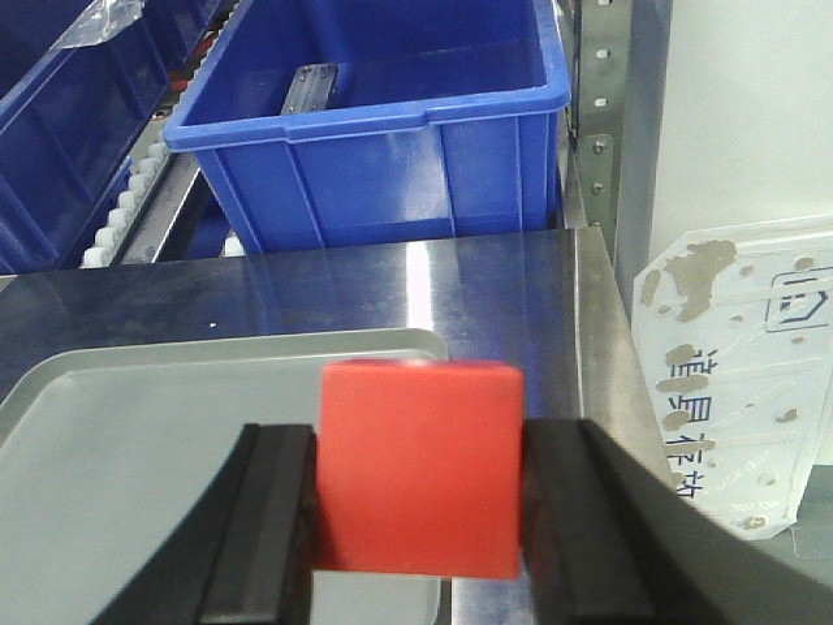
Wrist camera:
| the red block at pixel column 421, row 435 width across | 3.3 cm |
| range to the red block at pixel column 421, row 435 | 10.3 cm |
